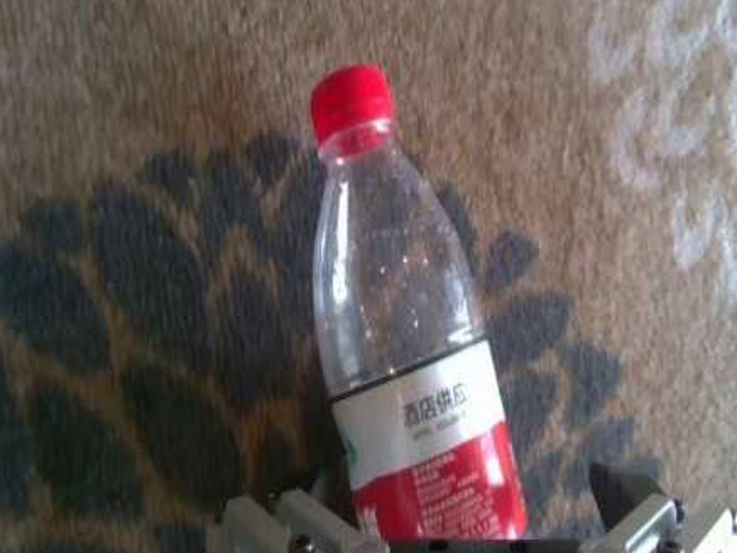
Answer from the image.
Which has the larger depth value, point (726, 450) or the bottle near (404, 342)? point (726, 450)
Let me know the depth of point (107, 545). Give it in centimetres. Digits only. 20.4
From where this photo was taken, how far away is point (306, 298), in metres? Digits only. 0.233
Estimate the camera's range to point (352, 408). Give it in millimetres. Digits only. 190
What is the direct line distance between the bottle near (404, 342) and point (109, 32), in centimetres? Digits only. 14.7
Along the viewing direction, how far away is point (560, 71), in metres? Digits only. 0.283
